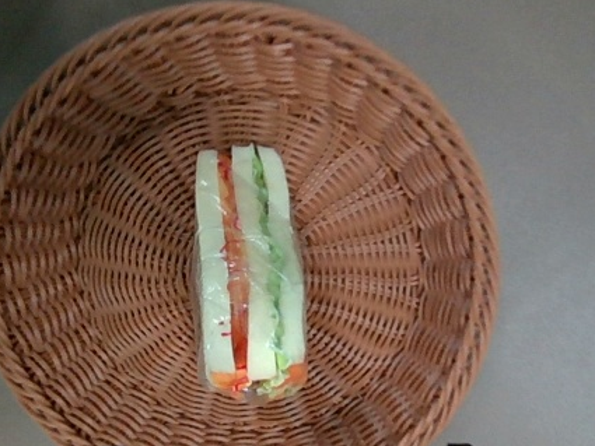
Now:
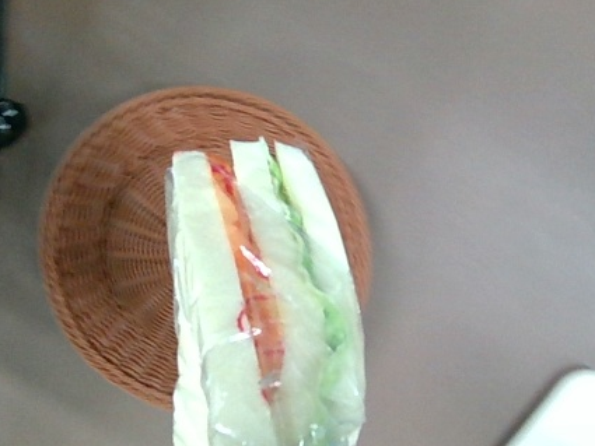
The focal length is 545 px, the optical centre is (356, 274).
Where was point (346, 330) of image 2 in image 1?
moved
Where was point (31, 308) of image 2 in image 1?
out of view
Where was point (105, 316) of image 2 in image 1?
[54, 300]
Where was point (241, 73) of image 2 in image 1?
[388, 25]
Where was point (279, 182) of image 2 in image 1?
moved
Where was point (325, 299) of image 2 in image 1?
moved
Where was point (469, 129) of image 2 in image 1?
out of view
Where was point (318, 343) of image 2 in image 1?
moved
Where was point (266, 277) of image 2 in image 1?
moved
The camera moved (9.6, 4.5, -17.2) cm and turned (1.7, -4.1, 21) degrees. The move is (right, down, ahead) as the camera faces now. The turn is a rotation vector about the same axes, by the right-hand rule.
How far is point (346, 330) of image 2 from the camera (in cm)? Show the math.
Same point in image 1: it moved, so can't triangulate
Estimated depth ≈ 13.6 cm
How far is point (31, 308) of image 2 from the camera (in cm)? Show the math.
Same point in image 1: out of view, so can't triangulate
Estimated depth ≈ 54.5 cm
